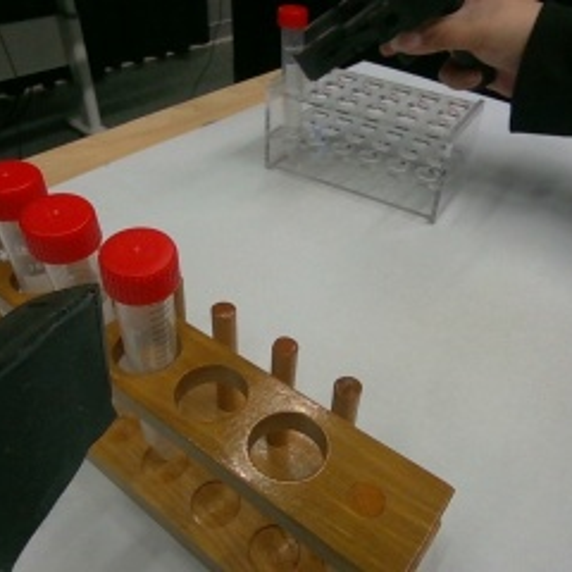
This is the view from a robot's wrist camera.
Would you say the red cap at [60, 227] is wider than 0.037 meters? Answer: No.
